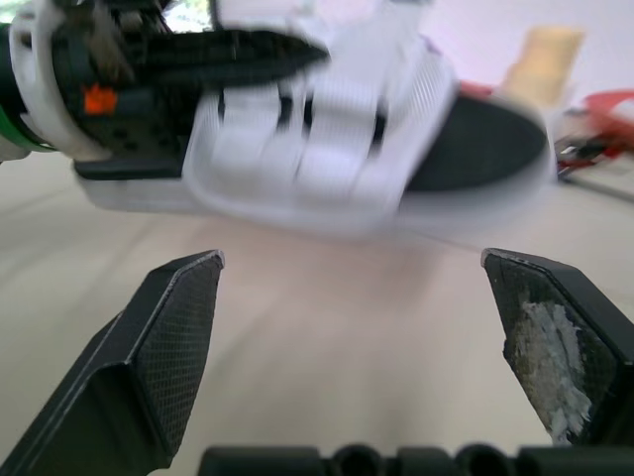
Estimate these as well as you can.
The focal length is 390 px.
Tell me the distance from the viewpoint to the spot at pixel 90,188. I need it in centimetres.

18.3 centimetres.

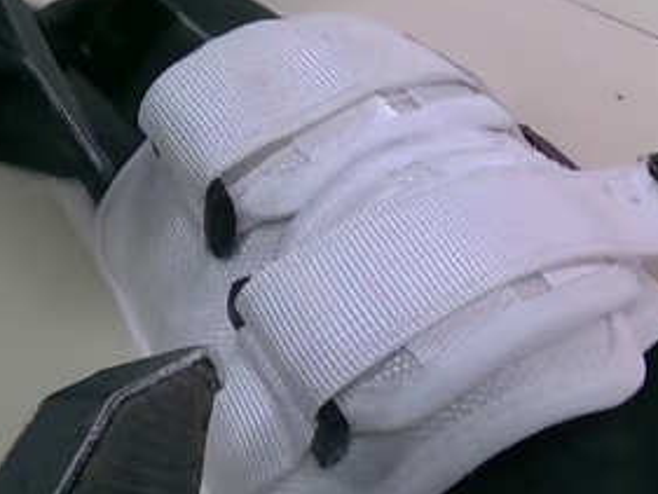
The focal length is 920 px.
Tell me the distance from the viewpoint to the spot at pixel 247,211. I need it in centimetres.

16.5 centimetres.

